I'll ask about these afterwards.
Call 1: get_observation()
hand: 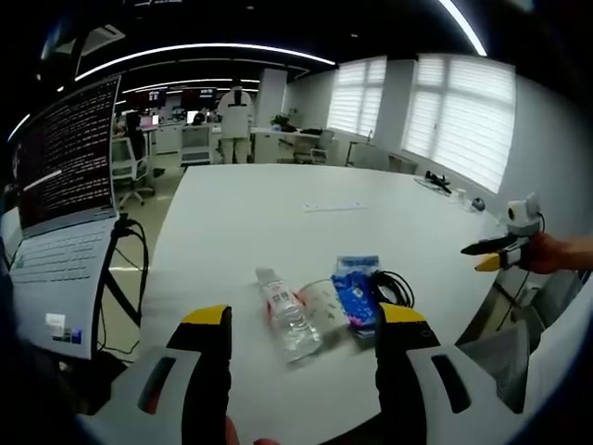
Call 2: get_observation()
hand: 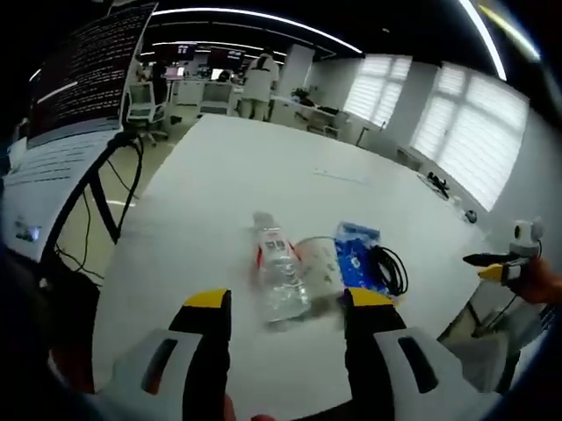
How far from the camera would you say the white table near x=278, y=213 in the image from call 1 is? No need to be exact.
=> About 2 ft from the camera.
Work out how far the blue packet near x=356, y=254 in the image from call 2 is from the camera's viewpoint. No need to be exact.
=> Its depth is about 1 ft.
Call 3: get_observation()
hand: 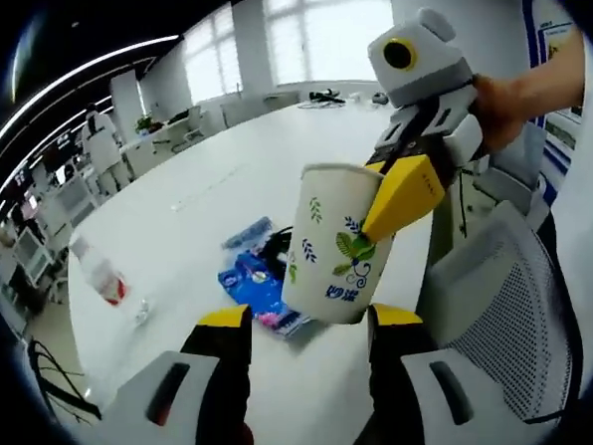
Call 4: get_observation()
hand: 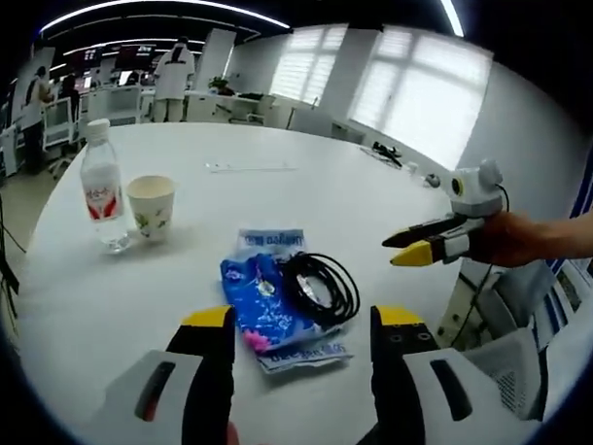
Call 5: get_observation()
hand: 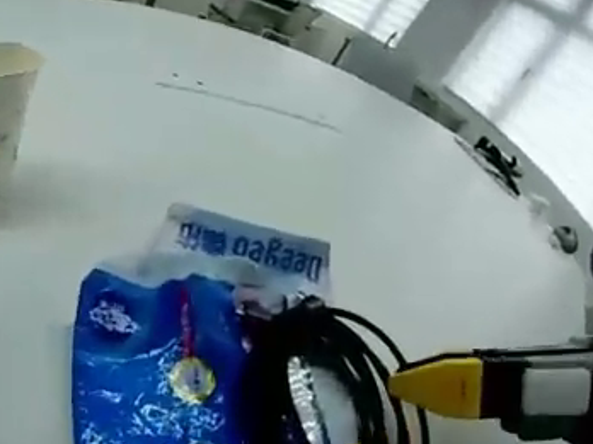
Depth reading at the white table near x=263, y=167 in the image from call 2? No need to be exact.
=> Estimated at 2 ft.
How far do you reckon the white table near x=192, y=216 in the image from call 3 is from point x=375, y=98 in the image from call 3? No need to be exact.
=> It's about 5 ft.
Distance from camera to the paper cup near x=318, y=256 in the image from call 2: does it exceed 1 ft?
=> no
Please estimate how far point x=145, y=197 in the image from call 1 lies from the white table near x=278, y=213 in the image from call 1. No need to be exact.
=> Around 9 ft.
